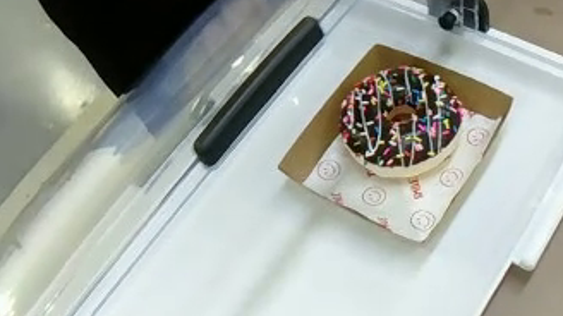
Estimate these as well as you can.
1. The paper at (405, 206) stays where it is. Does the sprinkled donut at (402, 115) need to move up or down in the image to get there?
Down
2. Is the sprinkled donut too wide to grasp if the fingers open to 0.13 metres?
Nope
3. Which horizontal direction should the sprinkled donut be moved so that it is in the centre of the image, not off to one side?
Left
